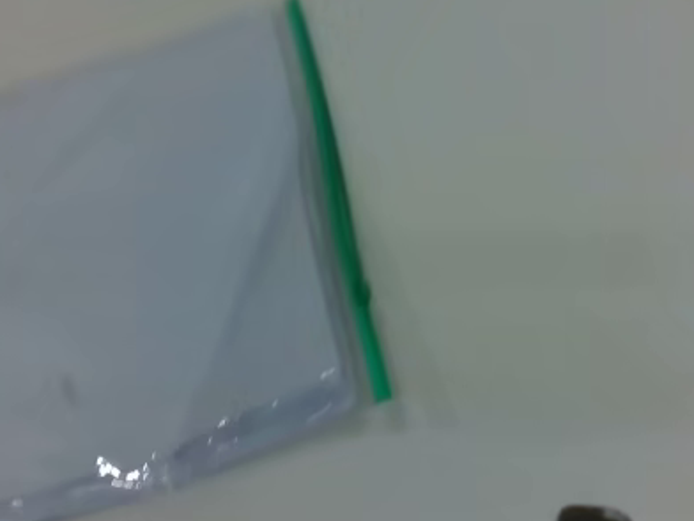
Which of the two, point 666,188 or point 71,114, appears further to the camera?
point 71,114

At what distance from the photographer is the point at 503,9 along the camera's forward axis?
2.136ft

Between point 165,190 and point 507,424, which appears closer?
point 507,424

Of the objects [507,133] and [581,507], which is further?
[507,133]

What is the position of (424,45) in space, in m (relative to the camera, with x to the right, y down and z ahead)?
(0.046, -0.129, 0.652)

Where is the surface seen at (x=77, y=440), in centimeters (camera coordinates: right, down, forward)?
(-14.1, 9.4, 56.4)

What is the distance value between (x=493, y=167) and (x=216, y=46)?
215 millimetres

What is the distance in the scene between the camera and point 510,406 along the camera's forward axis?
1.681ft

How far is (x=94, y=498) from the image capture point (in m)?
0.543

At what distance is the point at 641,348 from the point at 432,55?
22.9 centimetres

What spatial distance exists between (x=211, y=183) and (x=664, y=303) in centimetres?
26.9

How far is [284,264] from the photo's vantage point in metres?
0.593

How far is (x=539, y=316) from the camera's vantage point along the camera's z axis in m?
0.534

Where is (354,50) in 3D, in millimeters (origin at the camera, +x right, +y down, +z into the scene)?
(5, -129, 663)

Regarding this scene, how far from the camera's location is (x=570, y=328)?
1.725 feet

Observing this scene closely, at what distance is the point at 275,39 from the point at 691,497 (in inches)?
15.03

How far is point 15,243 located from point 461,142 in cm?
27.2

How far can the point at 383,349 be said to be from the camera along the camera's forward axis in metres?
0.547

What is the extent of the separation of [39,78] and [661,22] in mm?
396

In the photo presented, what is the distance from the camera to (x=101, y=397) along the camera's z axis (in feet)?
1.881

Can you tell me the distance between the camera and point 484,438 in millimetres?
507
